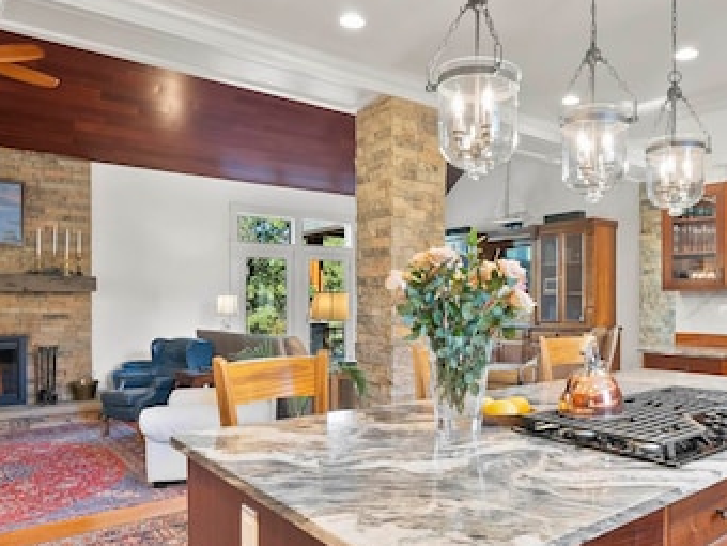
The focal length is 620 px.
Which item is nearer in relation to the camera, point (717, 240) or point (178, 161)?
point (717, 240)

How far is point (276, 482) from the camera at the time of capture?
1256mm

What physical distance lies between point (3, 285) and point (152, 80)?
260cm

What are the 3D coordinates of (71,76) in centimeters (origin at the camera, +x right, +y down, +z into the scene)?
(-258, -176, 630)

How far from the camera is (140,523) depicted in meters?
3.58

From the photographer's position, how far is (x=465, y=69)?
7.15 ft

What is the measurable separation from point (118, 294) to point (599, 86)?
5.66m

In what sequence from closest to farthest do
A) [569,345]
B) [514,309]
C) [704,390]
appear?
[514,309]
[704,390]
[569,345]

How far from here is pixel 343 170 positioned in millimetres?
8612

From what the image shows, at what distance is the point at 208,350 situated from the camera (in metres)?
6.77

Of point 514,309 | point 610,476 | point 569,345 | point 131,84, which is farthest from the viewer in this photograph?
point 131,84

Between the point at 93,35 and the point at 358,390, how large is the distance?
270 cm

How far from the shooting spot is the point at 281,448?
1.54 metres

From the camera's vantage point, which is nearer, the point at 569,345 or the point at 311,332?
the point at 569,345

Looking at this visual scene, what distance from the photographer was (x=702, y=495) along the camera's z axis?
1.22m

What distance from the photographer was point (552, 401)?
206 centimetres

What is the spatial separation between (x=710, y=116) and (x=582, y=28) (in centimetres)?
166

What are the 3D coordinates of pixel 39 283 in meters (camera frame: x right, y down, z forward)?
(-3.26, 0.15, 7.05)

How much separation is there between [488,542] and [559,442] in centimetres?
68

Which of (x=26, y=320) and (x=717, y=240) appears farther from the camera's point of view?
(x=26, y=320)

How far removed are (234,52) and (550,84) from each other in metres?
2.24

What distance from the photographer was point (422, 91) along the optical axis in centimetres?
465

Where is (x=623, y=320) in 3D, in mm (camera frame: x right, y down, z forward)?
(3095, 560, 6960)
